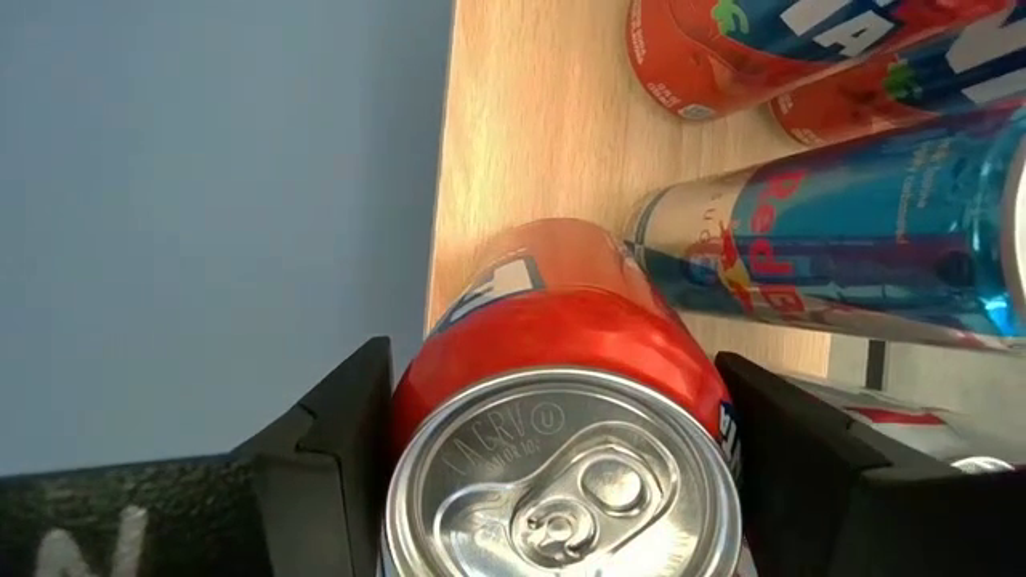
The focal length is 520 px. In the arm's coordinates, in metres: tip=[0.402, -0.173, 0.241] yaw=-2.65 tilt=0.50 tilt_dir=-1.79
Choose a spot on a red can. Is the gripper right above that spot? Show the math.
Red can: pixel (565, 431)
Where the gripper would land: (413, 324)
Offset right in the picture ≈ -0.021 m, ignoring height (the point only appears right of the landing spot because of the viewpoint)
Offset up in the picture ≈ 0.001 m
Picture right, in the arm's axes = (cos(yaw), sin(yaw)) = (cos(-2.65), sin(-2.65)) = (-0.882, -0.472)
Picture up, in the arm's axes = (-sin(yaw), cos(yaw)) = (0.472, -0.882)
Move = offset right × picture right + offset up × picture up = -0.021 × (-0.882, -0.472) + 0.001 × (0.472, -0.882) = (0.019, 0.009) m
Target = tip + move = (0.402, -0.173) + (0.019, 0.009) = (0.421, -0.164) m
Length of the move = √(0.019² + 0.009²) = 0.021 m
Lined up (within 0.02 m)? 0.021 ≥ 0.02, so no
